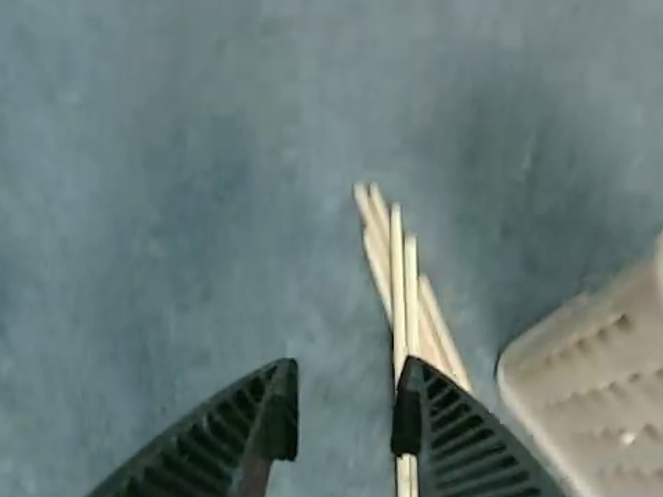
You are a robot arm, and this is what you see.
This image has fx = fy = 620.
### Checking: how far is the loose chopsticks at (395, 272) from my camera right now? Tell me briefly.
Relative to the camera, the loose chopsticks at (395, 272) sits at a depth of 29.7 centimeters.

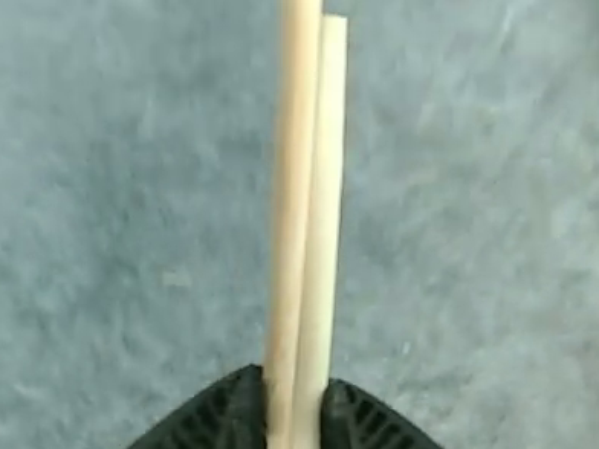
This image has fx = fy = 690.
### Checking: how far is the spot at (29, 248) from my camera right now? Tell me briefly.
Relative to the camera, the spot at (29, 248) sits at a depth of 20.5 centimeters.

